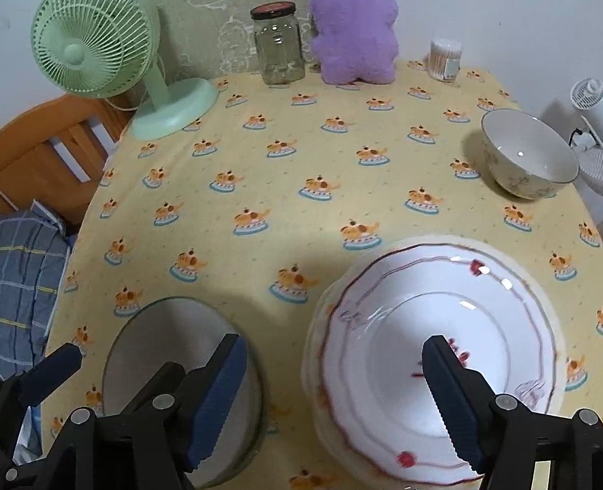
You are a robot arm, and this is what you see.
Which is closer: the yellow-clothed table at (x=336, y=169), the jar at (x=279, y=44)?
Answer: the yellow-clothed table
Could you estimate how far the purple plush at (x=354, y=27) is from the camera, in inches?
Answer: 14.7 inches
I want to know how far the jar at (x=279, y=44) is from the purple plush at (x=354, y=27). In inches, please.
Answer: 4.6 inches
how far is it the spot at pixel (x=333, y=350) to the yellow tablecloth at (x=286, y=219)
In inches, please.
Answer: 6.4 inches
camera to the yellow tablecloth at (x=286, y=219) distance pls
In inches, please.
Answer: 12.6 inches
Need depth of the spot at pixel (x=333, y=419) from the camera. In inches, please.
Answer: 6.6 inches
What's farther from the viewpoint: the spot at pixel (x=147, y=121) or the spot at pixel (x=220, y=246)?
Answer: the spot at pixel (x=147, y=121)
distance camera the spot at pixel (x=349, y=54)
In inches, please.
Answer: 15.9 inches
